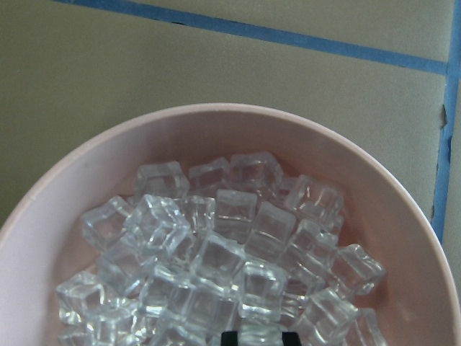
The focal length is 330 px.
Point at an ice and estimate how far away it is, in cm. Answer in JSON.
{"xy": [103, 223], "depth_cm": 17.8}
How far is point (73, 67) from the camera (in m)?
0.237
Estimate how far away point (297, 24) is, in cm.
25.0
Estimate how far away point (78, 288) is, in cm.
17.5
